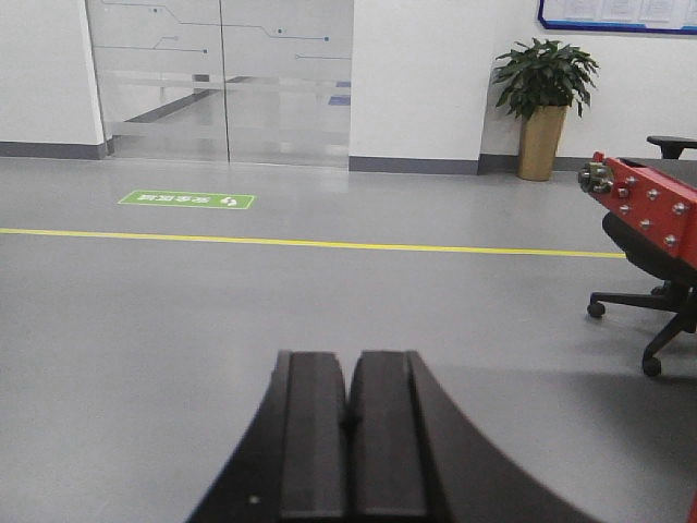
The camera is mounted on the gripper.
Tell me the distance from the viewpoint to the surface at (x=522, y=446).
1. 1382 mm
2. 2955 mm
1. 1382 mm
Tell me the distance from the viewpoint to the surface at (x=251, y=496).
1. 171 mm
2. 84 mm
2. 84 mm
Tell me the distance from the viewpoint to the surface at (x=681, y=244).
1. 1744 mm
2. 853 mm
2. 853 mm
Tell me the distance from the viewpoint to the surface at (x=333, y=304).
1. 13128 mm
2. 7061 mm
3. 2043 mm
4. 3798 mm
3. 2043 mm
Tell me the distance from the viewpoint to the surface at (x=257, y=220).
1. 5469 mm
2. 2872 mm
2. 2872 mm
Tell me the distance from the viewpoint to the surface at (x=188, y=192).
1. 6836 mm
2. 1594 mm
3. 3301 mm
3. 3301 mm
